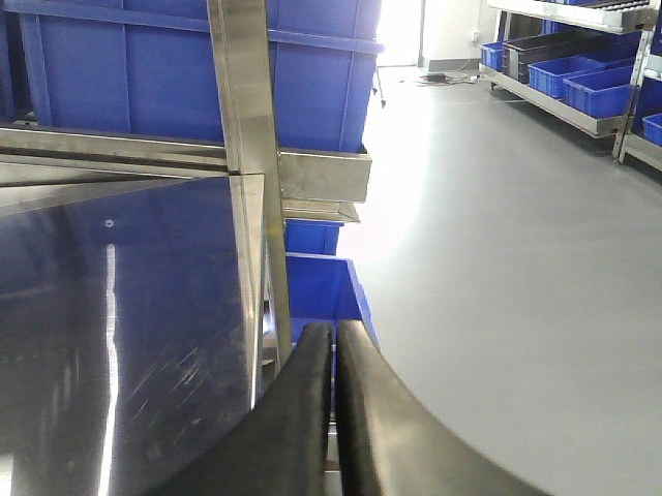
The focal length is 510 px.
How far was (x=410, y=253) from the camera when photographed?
2.019 metres

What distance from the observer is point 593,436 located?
1.229 meters

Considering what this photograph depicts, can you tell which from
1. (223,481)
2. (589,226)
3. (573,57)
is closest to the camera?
(223,481)

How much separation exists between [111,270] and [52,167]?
0.288 metres

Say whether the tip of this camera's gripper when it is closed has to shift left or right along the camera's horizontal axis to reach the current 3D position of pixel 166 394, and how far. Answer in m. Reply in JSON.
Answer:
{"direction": "left", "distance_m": 0.101}

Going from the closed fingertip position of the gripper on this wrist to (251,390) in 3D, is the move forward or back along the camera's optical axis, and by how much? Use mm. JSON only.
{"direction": "forward", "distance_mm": 198}

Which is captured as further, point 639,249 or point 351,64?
point 639,249

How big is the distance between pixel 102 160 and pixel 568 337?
1405mm

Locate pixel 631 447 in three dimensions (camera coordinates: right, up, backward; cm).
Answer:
(69.5, -50.3, -119.7)

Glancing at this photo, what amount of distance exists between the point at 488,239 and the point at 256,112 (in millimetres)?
1673

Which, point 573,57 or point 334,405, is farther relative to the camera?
point 573,57

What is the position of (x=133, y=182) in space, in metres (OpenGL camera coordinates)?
(-0.244, 0.061, -0.635)

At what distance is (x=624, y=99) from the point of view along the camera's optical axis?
9.238ft

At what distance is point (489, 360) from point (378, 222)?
36.48 inches

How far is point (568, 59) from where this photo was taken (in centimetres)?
343.9

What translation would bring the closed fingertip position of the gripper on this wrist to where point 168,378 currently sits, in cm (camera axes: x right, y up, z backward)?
(-10.3, -6.3, -20.6)

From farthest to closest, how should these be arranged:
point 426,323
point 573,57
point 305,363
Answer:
point 573,57
point 426,323
point 305,363

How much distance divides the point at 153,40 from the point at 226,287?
0.405 m

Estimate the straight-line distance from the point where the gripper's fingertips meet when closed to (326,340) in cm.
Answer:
1.8

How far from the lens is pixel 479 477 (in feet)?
0.198

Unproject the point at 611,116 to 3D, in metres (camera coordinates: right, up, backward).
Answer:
(1.548, 0.638, -2.859)

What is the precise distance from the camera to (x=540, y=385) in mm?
1381

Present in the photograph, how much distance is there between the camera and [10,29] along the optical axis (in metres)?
0.681

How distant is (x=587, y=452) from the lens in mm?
1190

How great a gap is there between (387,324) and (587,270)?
813mm

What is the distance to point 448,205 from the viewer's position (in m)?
2.415

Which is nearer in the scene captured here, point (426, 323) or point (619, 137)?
point (426, 323)
